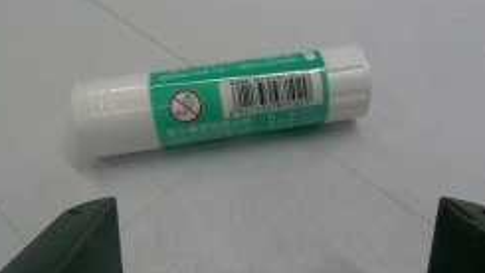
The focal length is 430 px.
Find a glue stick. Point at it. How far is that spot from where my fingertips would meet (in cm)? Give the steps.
Where the fingertips would meet: pixel (270, 224), depth ≈ 11.2 cm
Glue stick: pixel (218, 101), depth ≈ 13.7 cm
Ahead = object depth - fingertip depth = 13.7 - 11.2 = 2.5 cm
Right of the fingertips ≈ -1.5 cm
Down from the fingertips ≈ -3.7 cm
Straight-line distance = √(ahead² + right² + down²) = √(2.5² + (-1.5)² + (-3.7)²) = 4.7 cm
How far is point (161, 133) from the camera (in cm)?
13.9
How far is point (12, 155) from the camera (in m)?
0.157
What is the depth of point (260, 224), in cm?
13.6
